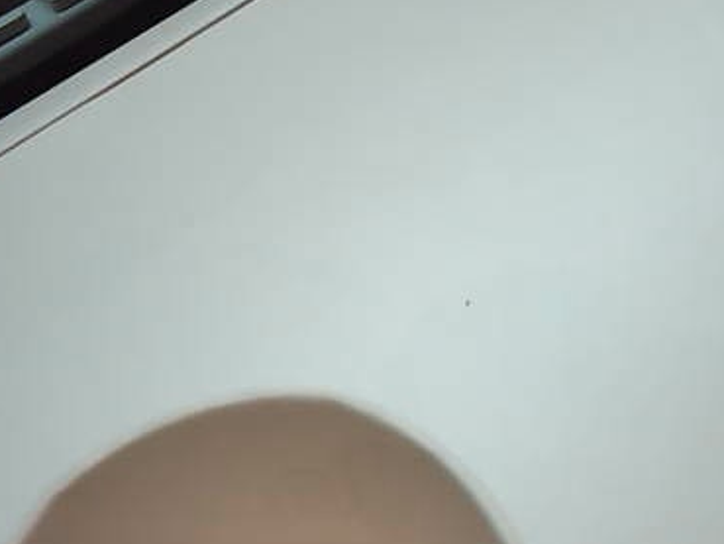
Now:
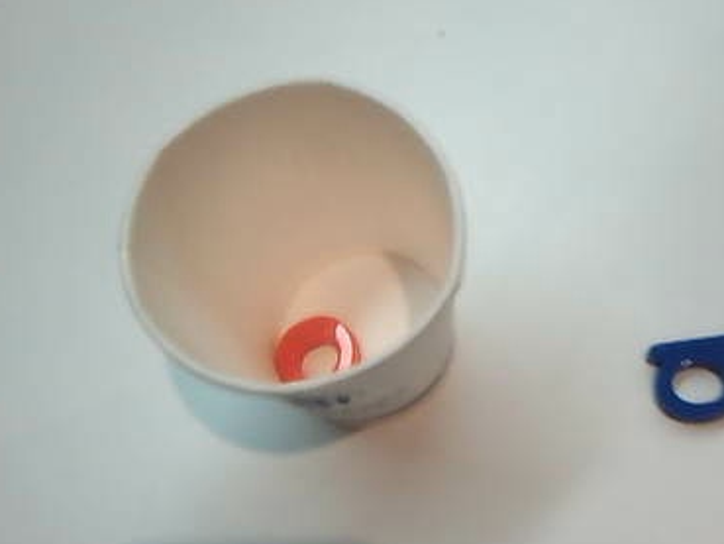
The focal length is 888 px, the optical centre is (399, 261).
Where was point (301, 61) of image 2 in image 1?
[290, 321]
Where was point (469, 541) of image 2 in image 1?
out of view
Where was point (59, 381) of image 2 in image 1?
out of view
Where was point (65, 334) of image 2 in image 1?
out of view
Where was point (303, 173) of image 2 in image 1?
[281, 515]
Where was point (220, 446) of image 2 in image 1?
out of view
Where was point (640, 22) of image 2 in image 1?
out of view
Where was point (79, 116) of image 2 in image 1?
out of view
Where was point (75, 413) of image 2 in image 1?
out of view
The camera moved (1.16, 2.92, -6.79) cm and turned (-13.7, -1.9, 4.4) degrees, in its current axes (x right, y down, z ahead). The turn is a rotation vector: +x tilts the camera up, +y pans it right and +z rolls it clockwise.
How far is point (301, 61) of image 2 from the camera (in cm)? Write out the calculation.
Same point in image 1: (290, 321)
Lens distortion: small
With the camera's turn undone = (290, 321) rotated by (13.7, 1.9, -4.4) degrees = (316, 115)
Parallax in y = 115 − 61 = 54 px
Pixels from centre = 115 − 261 = -146 px
Depth = (focal length × move down − pixels from centre × move ahead) / parallax = (888 × 2.92 − (-146) × (-6.79)) / 54 = (2592.96 − 991.34) / 54 = 1601.62 / 54 = 29.7 cm
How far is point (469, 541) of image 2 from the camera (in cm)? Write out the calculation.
Same point in image 1: out of view, so can't triangulate
Estimated depth ≈ 24.2 cm
